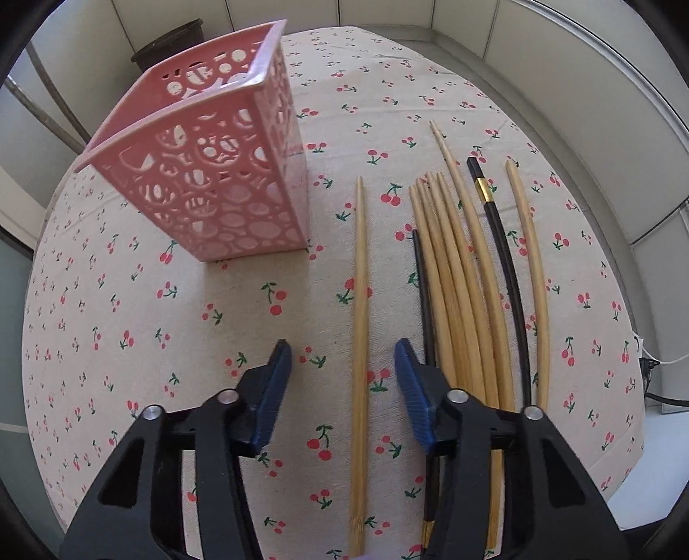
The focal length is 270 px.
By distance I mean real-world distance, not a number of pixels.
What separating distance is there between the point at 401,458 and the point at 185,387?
0.395 feet

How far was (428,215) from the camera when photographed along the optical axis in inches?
5.87

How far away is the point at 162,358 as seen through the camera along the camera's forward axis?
0.126 metres

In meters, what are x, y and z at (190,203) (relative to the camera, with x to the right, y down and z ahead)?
(-0.061, -0.031, 0.090)

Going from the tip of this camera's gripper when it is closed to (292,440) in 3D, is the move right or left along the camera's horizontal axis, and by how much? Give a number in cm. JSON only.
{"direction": "left", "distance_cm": 2.5}

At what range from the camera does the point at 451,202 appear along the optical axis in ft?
0.495

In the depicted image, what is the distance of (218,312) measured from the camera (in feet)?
0.444

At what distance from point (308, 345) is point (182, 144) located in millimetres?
103

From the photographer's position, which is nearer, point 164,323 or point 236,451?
point 236,451

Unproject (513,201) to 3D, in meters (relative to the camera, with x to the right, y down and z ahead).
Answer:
(0.119, -0.056, 0.154)

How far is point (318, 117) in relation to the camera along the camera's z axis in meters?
0.185

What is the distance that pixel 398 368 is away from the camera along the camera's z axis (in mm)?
114

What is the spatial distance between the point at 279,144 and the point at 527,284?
0.152 m

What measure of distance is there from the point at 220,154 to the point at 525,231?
173 mm

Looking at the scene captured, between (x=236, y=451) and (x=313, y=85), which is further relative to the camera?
(x=313, y=85)

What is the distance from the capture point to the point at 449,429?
2.64 inches

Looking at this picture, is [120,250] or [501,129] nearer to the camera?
[120,250]

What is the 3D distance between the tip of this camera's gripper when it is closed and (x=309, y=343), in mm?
18

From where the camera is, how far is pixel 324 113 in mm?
186

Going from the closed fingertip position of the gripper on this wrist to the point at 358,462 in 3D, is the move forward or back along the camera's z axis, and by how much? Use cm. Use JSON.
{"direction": "back", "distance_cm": 2.6}

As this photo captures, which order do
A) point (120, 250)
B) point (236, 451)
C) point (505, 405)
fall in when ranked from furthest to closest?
point (120, 250) > point (505, 405) > point (236, 451)

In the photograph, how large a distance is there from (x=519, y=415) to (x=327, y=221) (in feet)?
0.444

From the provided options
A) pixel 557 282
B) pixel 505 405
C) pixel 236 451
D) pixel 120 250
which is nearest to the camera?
pixel 236 451

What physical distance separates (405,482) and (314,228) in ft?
0.480

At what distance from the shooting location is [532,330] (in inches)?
4.90

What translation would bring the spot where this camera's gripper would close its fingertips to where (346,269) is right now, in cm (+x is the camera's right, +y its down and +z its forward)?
(0.1, -4.1, 1.0)

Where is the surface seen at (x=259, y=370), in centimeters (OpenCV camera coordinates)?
(-3.3, 3.4, 9.5)
